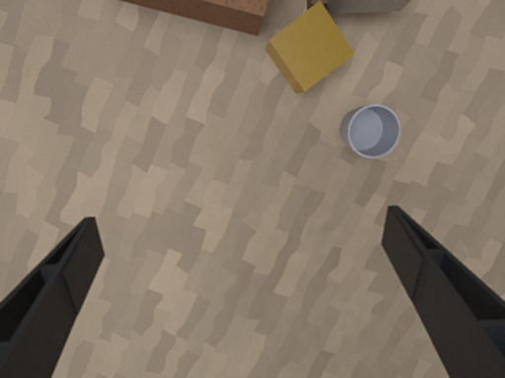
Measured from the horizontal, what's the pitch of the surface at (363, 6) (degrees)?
82°

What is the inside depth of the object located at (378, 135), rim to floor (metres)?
0.035m

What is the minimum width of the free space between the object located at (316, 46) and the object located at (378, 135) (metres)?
0.043m

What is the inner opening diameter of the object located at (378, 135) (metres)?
0.045m

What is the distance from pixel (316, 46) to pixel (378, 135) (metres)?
0.116m

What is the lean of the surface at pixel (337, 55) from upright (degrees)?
90°

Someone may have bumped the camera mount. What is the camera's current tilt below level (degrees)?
78°

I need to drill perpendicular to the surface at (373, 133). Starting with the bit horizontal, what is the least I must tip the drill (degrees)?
90°

